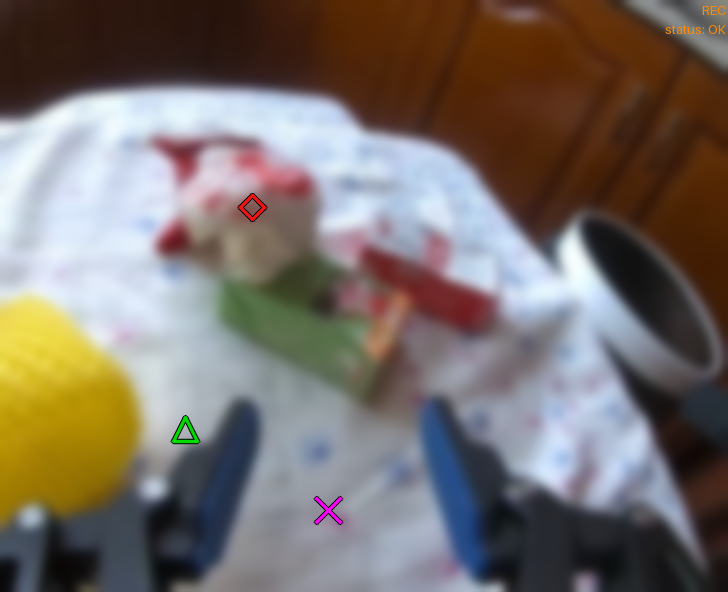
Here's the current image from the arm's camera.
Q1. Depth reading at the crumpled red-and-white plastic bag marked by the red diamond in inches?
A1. Roughly 6.1 in.

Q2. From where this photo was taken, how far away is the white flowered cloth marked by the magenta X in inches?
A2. Roughly 6.3 in.

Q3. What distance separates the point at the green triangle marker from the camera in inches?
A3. Roughly 6.5 in.

